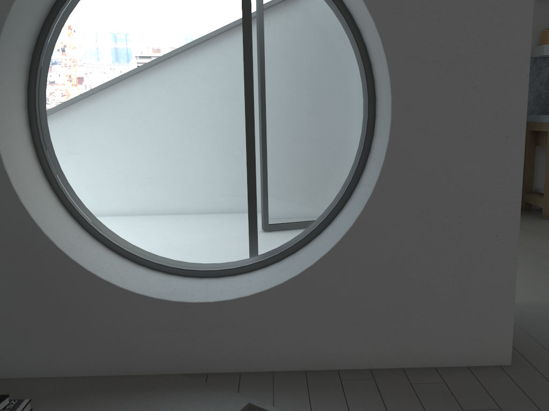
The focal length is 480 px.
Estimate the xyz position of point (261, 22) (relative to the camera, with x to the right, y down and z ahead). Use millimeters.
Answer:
(-974, -13088, 36725)

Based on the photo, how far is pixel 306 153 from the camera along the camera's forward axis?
48.7 m

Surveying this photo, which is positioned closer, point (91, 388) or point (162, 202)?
point (91, 388)

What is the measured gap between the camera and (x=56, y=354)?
1893mm

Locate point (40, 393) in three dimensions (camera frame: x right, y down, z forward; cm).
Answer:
(-89, 77, 180)

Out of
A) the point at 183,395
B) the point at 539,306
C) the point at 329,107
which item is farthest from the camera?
the point at 329,107

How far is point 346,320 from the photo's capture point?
1.89 meters

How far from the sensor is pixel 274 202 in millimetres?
48862

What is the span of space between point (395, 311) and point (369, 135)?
29.0 inches

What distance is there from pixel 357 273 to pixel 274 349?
0.45m

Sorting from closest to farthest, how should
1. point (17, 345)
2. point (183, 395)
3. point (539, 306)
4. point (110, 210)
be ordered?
point (183, 395) → point (17, 345) → point (539, 306) → point (110, 210)

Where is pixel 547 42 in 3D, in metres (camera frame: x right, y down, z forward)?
(2.58, -1.41, 4.49)

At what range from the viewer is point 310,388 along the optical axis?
5.87 feet

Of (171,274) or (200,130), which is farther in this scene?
(200,130)

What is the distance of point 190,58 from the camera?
70.2 feet

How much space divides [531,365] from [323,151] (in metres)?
47.1

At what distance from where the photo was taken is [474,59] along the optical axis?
68.1 inches

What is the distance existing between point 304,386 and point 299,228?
36.7 metres

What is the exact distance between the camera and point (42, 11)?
6.17 feet

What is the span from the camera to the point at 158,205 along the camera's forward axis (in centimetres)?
2177

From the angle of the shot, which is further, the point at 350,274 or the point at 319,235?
the point at 319,235

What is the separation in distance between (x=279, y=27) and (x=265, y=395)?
4801cm

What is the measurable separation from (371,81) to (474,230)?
73 centimetres
